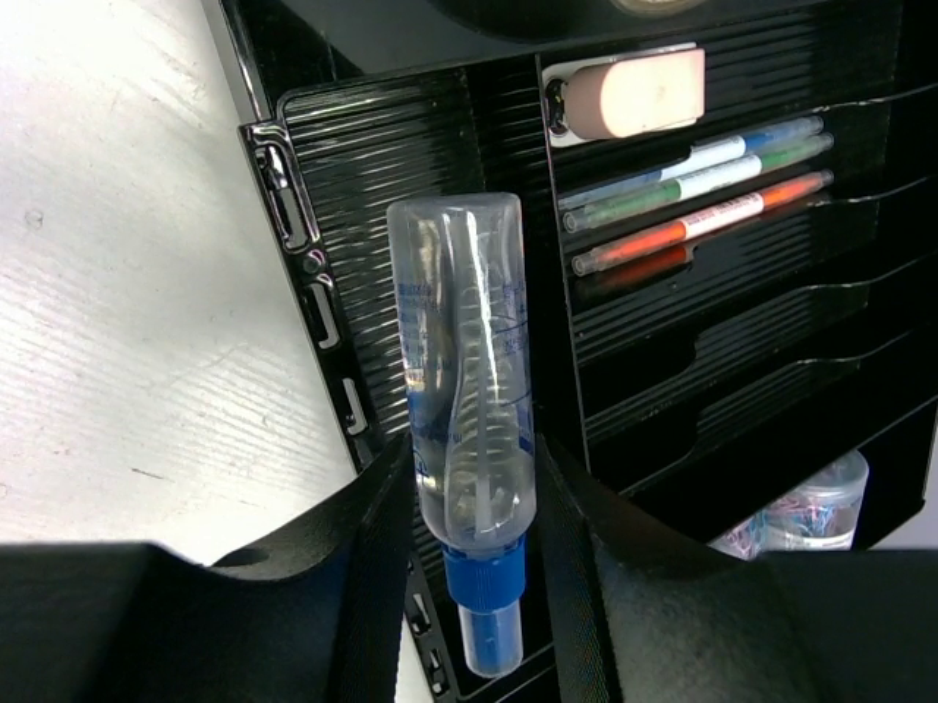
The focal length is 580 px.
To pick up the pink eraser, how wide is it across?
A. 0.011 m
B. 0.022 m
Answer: B
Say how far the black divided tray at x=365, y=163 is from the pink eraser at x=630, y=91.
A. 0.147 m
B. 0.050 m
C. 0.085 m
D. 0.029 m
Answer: C
